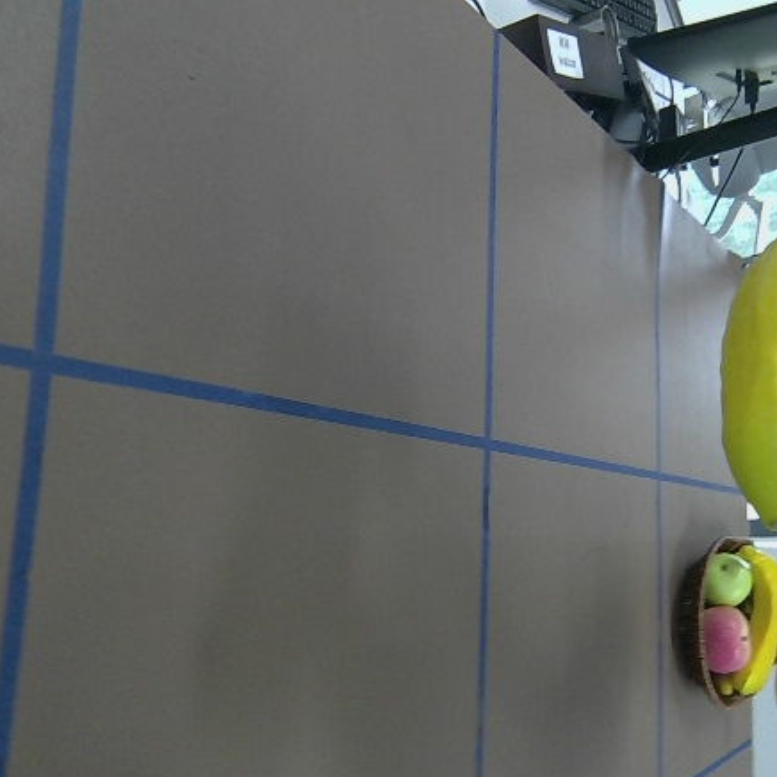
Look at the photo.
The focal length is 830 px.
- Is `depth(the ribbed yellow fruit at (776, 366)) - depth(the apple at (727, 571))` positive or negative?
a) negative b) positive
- a) negative
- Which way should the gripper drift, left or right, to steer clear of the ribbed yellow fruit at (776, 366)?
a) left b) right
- a) left
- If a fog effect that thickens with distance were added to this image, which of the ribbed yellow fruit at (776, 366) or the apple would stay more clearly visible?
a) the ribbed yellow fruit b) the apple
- a) the ribbed yellow fruit
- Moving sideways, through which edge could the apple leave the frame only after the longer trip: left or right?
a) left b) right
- a) left
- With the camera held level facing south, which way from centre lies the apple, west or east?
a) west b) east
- a) west
